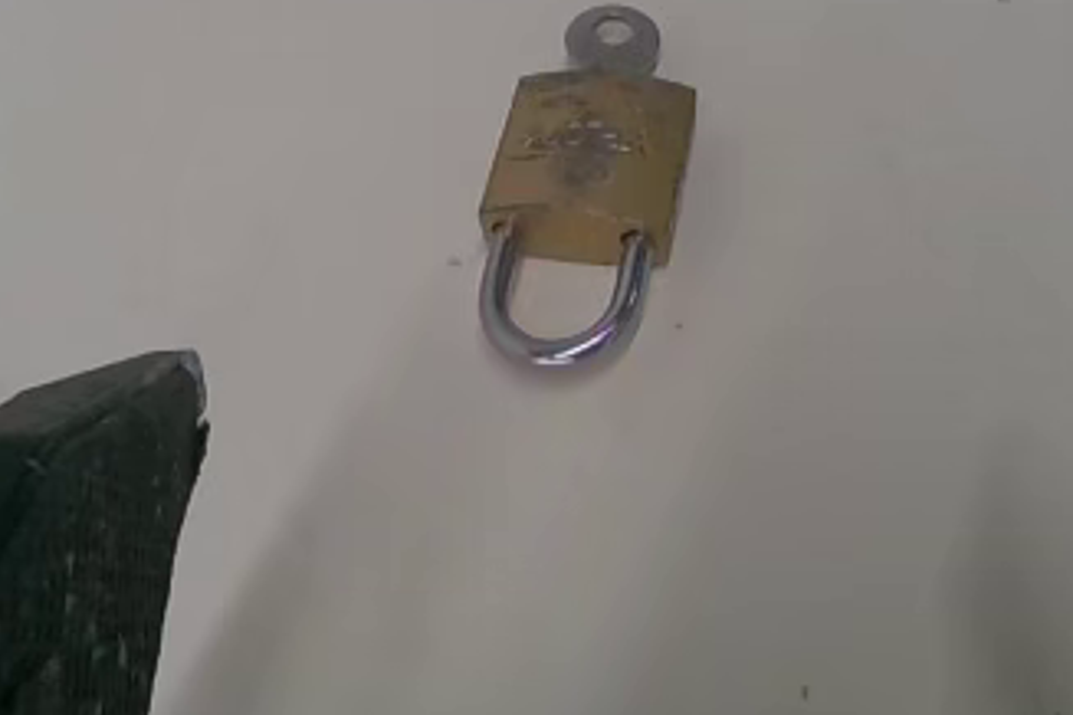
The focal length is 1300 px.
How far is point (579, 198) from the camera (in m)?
0.150
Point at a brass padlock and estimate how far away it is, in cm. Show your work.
Pixel: (585, 185)
Opposite edges: (494, 165), (673, 209)
Size in pixels = √((673 - 494)² + (209 - 165)²) = 184 px
Actual size ≈ 2.2 cm
Distance from the camera = focal length · actual size / size in pixels = 1300 · 2.2 / 184 = 15.5 cm
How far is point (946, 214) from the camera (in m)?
0.149
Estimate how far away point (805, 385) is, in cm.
14.0
